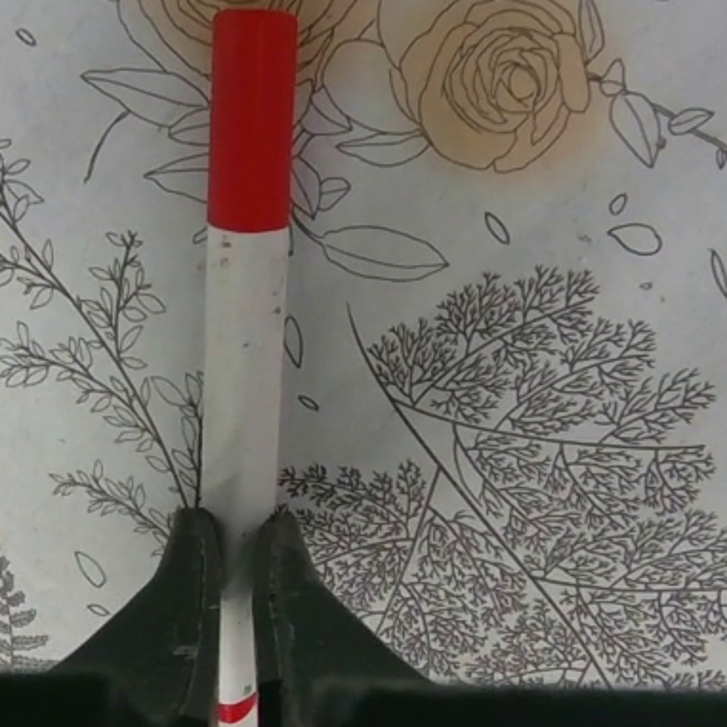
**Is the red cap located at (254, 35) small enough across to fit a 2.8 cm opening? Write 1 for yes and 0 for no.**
1

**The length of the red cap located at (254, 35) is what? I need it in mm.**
I make the red cap located at (254, 35) about 30 mm.

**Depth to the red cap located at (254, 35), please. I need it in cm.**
Around 11 cm.

